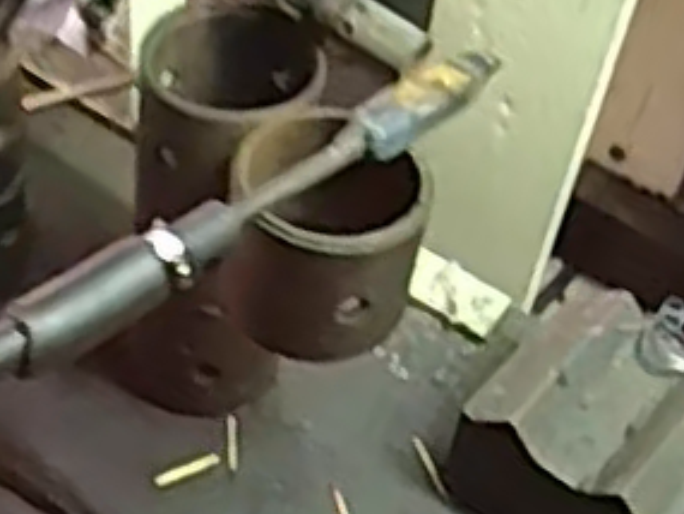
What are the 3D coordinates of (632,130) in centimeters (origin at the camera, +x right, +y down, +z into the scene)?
(26.5, -11.5, 131.8)

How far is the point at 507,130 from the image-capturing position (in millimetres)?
989

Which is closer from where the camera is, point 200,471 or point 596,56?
point 200,471

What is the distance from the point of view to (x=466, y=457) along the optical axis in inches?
29.32

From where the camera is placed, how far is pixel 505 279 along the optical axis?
102.8 cm

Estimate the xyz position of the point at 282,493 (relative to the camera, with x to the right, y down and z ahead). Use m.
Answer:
(-0.033, 0.133, 0.778)

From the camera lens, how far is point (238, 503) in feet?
2.536

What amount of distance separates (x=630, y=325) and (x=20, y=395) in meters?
0.352

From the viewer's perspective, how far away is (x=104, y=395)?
2.677 feet

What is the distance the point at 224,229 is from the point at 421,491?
0.272 m

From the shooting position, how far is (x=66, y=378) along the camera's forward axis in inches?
32.37

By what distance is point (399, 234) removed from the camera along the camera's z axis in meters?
0.616

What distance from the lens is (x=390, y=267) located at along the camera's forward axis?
24.57 inches

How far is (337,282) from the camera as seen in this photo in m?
0.617

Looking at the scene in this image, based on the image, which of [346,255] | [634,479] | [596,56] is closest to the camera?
[346,255]

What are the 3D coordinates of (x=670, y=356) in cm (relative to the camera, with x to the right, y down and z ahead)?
(17.6, 5.4, 76.5)

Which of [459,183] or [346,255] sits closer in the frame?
[346,255]

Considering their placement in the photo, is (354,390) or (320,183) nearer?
(320,183)

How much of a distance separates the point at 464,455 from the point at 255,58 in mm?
235

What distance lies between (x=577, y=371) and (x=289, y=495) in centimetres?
17.2

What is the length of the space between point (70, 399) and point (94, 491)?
0.062m

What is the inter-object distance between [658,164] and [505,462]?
0.658m

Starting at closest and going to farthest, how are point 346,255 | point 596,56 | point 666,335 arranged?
point 346,255 → point 666,335 → point 596,56
